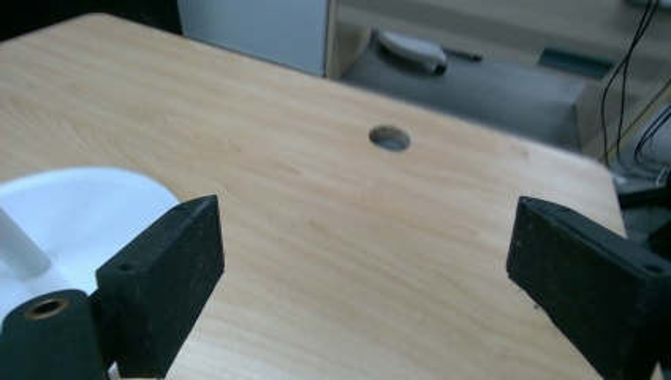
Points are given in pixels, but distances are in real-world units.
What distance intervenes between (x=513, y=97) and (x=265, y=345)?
73.08 inches

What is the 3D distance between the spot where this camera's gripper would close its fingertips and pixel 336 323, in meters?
0.161

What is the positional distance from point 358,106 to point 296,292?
0.880 ft

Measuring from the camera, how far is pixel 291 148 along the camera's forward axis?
0.377m

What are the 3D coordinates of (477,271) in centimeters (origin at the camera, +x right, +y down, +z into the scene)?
(11.9, 6.9, 28.7)

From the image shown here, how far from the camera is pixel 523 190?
362mm

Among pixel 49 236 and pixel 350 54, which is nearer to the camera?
pixel 49 236

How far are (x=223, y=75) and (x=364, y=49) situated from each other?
161.9 cm

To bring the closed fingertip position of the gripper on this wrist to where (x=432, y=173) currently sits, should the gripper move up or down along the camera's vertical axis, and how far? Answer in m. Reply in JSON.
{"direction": "up", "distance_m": 0.024}

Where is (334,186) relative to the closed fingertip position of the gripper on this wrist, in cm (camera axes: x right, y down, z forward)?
(-0.9, -1.0, 23.0)

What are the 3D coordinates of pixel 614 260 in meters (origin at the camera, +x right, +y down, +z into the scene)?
(0.053, 0.013, 0.065)

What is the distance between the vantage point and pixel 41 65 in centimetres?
44.8

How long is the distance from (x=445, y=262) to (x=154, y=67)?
1.483 ft

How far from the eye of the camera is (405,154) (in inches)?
15.26

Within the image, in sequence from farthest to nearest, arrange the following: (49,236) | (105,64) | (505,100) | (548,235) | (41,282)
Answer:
(505,100)
(105,64)
(49,236)
(41,282)
(548,235)

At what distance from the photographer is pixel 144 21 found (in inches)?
52.83

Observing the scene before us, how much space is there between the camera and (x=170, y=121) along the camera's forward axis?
39.2 centimetres

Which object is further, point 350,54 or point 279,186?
point 350,54

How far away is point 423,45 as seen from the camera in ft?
5.734

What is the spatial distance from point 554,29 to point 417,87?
66.9 cm

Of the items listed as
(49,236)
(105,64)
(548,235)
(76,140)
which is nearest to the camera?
(548,235)

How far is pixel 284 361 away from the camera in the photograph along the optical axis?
22.5cm

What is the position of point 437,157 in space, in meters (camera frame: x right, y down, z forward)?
(0.116, -0.036, 0.388)

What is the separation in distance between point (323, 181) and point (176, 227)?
27.2cm

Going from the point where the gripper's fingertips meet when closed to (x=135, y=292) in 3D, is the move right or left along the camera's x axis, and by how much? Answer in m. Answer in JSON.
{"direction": "left", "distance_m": 0.044}

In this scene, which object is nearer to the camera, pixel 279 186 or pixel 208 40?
pixel 279 186

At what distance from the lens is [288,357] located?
0.227 m
